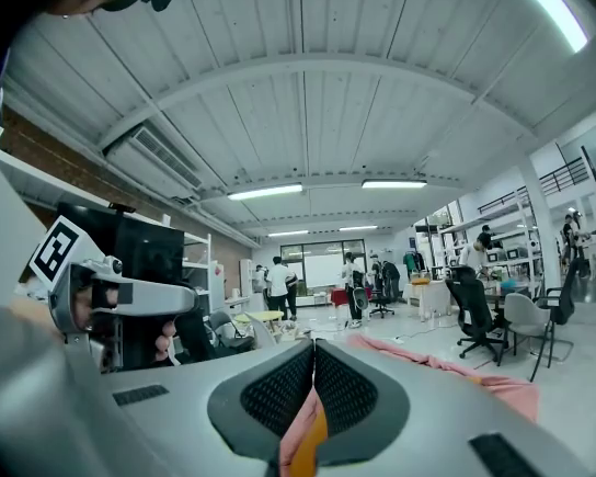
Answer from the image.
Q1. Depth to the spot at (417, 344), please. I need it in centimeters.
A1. 170.8 centimeters

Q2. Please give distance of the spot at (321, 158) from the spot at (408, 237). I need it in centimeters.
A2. 395.6 centimeters

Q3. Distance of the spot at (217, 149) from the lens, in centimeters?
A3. 211.2 centimeters

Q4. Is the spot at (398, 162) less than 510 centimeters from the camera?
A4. yep

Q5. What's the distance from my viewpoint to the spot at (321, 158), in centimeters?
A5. 246.5 centimeters

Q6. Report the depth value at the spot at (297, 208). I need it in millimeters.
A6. 4259 millimeters

